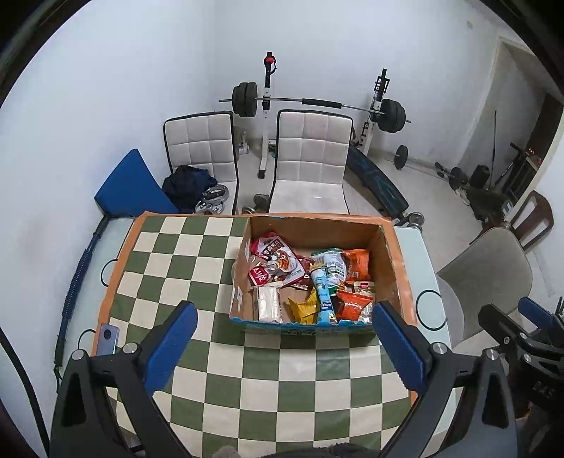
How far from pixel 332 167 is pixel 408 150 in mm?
1654

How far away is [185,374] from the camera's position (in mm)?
363

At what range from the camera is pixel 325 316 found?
0.399 m

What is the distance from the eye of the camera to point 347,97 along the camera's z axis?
1684 millimetres

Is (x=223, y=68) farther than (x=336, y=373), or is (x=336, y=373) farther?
(x=223, y=68)

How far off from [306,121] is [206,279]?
0.858m

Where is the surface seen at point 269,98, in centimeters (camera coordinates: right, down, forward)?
(-11.1, -112.2, 146.2)

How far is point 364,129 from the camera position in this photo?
1.745m

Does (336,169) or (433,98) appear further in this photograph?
(433,98)

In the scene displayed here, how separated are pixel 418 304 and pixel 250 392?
18.38 inches

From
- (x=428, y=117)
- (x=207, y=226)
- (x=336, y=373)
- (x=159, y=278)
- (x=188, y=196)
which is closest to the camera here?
(x=336, y=373)

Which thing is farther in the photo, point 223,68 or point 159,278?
point 223,68

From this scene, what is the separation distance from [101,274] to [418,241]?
3.296 feet

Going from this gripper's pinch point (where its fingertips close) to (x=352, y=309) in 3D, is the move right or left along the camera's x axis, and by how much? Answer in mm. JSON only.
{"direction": "right", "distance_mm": 142}

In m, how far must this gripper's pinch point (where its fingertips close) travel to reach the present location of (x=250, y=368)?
0.352

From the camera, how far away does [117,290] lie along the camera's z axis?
0.457 meters

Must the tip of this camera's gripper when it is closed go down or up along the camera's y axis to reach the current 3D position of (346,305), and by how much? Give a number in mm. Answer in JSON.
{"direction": "down", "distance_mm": 102}

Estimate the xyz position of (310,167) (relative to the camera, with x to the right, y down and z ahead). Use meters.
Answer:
(0.144, -0.385, 1.121)

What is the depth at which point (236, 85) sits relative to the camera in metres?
1.604

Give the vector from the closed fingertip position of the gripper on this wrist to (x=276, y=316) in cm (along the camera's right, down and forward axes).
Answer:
(-1.5, 12.3, 29.3)

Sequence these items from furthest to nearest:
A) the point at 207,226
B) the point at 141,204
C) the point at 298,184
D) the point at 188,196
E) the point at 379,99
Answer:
the point at 379,99 → the point at 298,184 → the point at 188,196 → the point at 141,204 → the point at 207,226

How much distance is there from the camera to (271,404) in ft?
1.120

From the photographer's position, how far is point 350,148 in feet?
6.022

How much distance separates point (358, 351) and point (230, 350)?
0.911 ft

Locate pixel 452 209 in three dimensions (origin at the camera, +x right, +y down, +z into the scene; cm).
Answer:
(179.1, -30.9, 177.5)

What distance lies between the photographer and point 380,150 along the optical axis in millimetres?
2116

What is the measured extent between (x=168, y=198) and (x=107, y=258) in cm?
46.2
